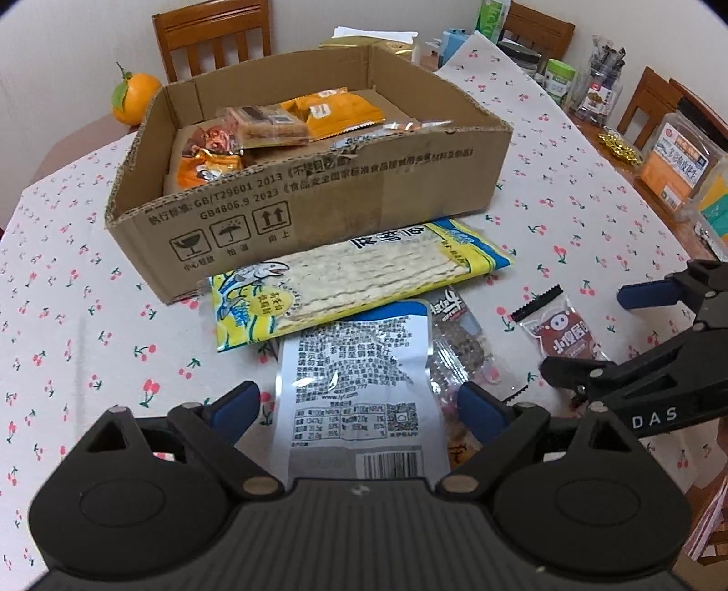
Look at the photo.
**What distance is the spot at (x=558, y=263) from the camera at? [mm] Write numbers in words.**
two hundred twenty-nine millimetres

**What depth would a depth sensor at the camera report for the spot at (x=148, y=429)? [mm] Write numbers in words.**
seventy-nine millimetres

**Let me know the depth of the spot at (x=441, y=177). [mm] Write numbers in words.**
two hundred four millimetres

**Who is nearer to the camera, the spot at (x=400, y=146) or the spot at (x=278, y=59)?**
the spot at (x=400, y=146)

